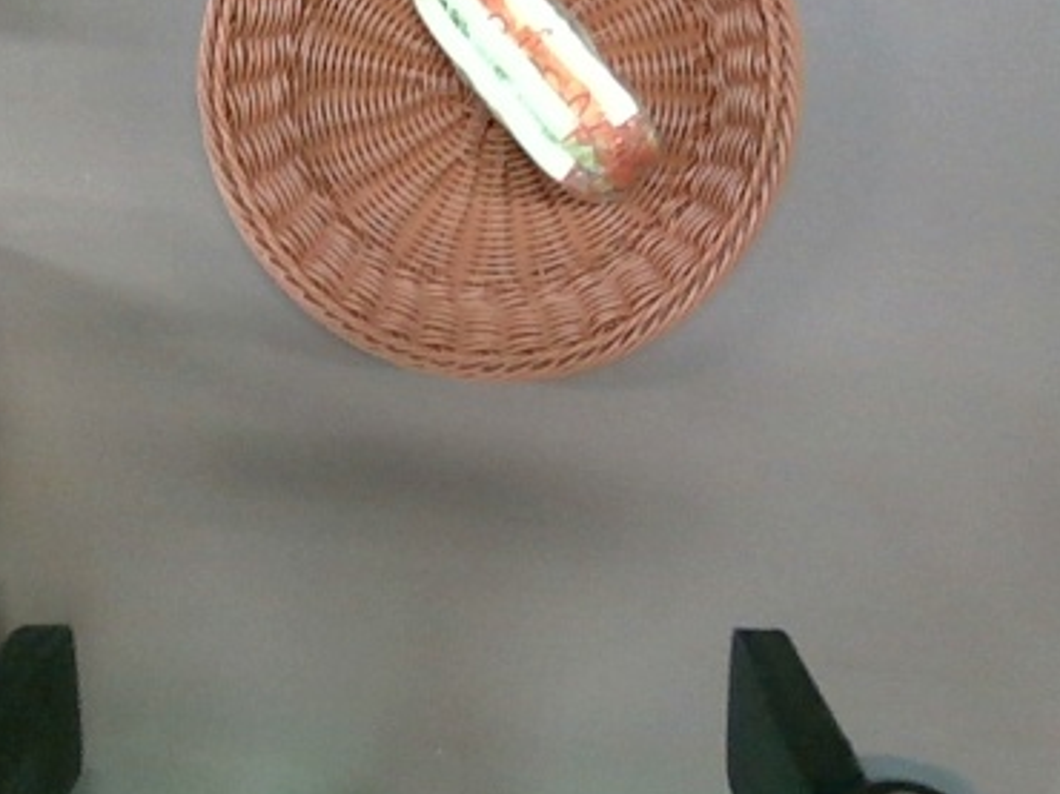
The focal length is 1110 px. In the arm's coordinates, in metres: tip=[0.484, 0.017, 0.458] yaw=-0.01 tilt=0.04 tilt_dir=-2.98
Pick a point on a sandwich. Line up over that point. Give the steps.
Sandwich: at (531, 64)
Spot straight below the gripper: (496, 245)
Gap right in the picture ≈ 0.019 m
Gap up in the picture ≈ 0.093 m
Picture right, in the arm's axes = (cos(yaw), sin(yaw)) = (cos(-0.01), sin(-0.01)) = (1.000, -0.010)
Picture up, in the arm's axes = (-sin(yaw), cos(yaw)) = (0.010, 1.000)
Move = gap right × picture right + gap up × picture up = 0.019 × (1.000, -0.010) + 0.093 × (0.010, 1.000) = (0.020, 0.093) m
New position = tip + move = (0.484, 0.017) + (0.020, 0.093) = (0.504, 0.110) m
Length of the move = √(0.020² + 0.093²) = 0.095 m
Lined up already (within 0.02 m)? 0.095 ≥ 0.02, so no
